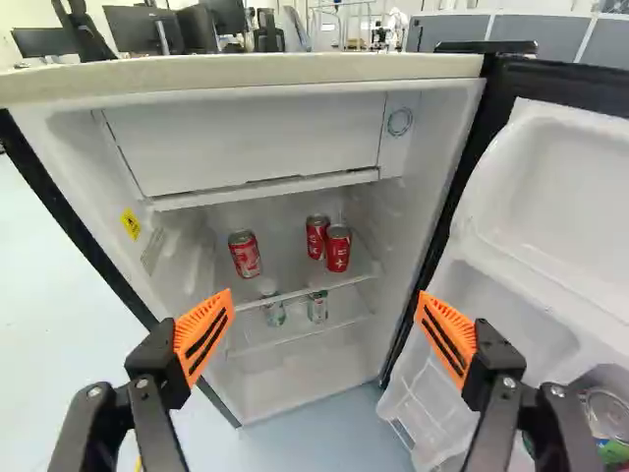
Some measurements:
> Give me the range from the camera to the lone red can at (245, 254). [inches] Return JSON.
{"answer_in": 19.5}
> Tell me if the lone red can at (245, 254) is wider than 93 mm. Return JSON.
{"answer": false}
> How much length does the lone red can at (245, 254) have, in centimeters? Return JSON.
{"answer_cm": 10.9}
